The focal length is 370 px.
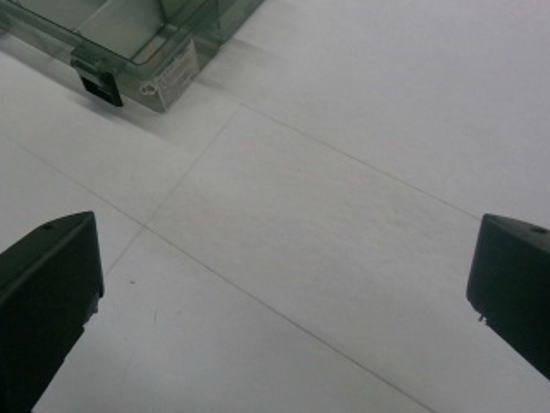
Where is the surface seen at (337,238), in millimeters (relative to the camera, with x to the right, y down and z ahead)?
(31, 16, 189)

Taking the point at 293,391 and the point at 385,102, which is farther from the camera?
the point at 385,102

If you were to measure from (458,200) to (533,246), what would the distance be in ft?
0.427

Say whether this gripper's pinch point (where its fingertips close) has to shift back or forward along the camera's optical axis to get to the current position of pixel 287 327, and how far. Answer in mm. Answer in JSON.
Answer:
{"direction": "forward", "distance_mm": 58}

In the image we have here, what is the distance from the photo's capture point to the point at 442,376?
16.5 centimetres

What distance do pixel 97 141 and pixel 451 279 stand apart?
0.202 m

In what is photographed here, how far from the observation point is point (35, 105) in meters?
0.221

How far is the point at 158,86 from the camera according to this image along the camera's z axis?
0.196m

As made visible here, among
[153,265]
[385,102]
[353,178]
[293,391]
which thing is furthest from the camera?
[385,102]

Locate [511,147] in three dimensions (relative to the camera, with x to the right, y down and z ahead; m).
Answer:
(0.129, -0.033, 0.214)

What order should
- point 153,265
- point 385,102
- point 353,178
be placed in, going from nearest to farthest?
point 153,265 → point 353,178 → point 385,102

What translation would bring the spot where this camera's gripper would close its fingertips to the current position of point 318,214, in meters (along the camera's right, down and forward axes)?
(0.021, -0.002, 0.082)

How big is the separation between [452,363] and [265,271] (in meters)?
0.091

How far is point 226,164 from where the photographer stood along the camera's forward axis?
20.6 centimetres

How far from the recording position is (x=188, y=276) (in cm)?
18.0

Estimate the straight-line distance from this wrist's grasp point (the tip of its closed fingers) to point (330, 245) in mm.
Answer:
81

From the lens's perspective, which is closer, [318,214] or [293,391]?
[293,391]

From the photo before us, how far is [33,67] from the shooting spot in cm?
23.4

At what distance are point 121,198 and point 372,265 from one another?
134 mm

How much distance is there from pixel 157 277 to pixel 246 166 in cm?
7.6

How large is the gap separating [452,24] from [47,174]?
26.9cm

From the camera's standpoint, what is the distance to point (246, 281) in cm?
17.9

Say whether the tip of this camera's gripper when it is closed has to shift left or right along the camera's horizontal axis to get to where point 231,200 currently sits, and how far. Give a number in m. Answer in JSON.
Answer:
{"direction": "left", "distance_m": 0.024}

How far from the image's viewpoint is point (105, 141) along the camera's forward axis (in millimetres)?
211

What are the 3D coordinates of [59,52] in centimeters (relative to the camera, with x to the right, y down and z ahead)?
(-12.9, -9.2, 21.4)

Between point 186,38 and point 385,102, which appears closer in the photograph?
point 186,38

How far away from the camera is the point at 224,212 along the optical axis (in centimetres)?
19.4
